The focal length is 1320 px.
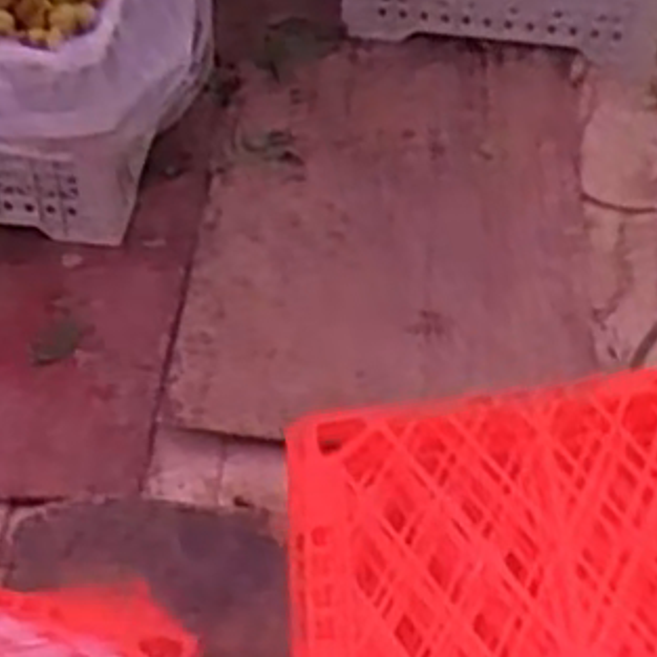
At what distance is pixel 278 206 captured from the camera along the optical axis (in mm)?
1591

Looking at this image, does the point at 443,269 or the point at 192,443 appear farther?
the point at 443,269

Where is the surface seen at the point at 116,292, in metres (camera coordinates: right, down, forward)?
(-0.234, -0.039, 1.458)

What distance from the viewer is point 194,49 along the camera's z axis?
167.8 cm

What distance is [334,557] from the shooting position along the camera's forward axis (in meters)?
0.753

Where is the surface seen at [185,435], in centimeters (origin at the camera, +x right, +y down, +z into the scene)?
(-14.1, 10.6, 129.5)

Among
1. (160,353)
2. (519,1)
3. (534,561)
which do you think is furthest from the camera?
(519,1)

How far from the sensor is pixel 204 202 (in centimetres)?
160.9

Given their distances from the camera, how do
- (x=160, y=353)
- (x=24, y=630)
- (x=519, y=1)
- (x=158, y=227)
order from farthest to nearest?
1. (x=519, y=1)
2. (x=158, y=227)
3. (x=160, y=353)
4. (x=24, y=630)

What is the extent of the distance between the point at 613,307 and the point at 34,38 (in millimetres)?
684

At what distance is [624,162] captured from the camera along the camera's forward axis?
1.641 meters

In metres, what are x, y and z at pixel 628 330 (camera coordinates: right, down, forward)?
(0.316, 0.003, 1.406)

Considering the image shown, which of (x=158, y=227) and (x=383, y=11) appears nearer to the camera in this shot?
(x=158, y=227)

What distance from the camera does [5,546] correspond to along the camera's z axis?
1190mm

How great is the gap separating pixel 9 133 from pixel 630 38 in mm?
816

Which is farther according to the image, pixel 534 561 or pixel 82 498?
pixel 82 498

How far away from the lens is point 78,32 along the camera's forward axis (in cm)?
143.8

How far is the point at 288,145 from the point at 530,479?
0.940 meters

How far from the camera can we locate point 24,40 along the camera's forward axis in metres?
1.405

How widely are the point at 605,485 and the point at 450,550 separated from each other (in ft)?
0.330

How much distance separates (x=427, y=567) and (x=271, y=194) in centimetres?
91.1

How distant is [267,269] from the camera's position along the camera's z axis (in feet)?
4.916

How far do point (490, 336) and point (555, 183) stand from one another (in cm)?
27.6
